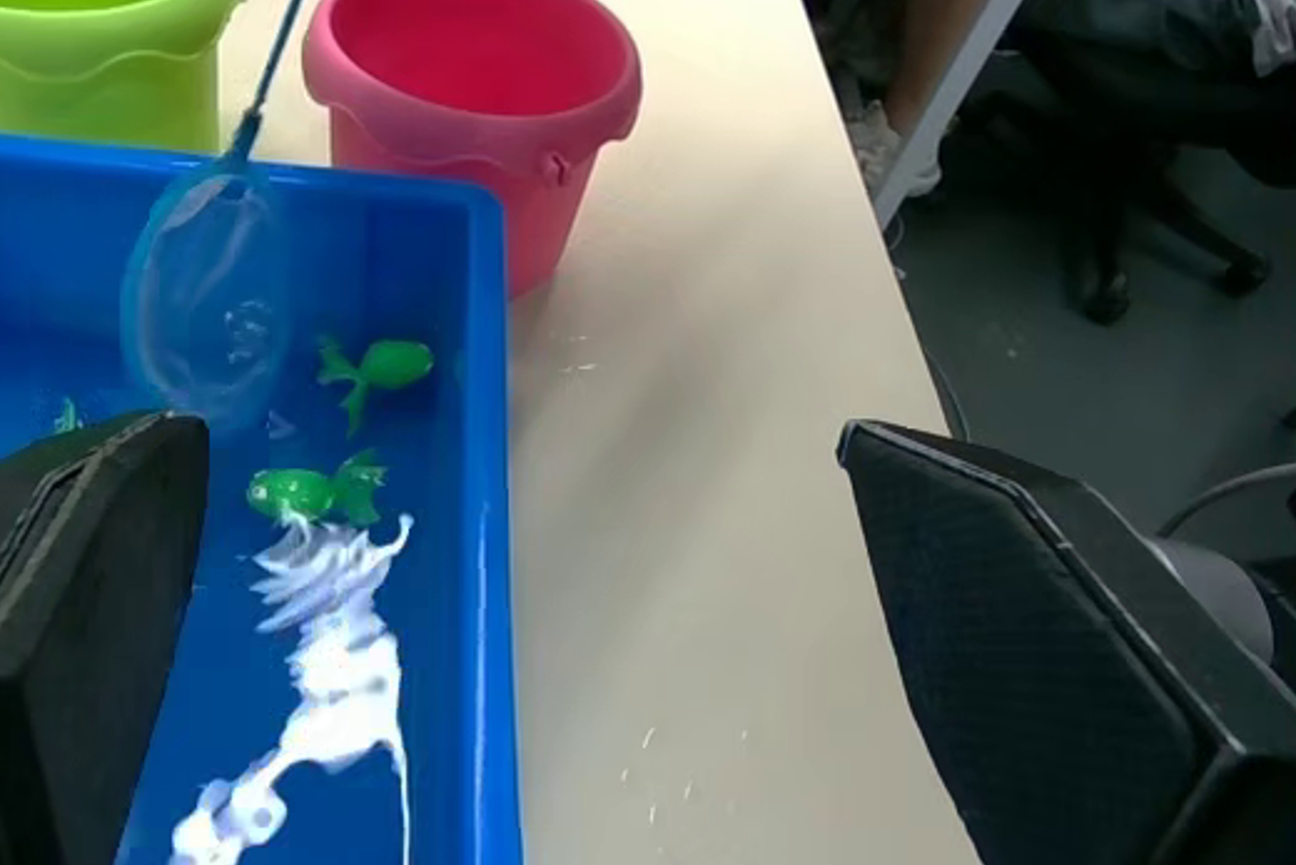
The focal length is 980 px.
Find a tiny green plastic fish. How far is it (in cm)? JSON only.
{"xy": [285, 494], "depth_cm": 26.5}
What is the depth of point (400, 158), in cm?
30.2
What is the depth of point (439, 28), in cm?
38.6
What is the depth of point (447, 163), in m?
0.301
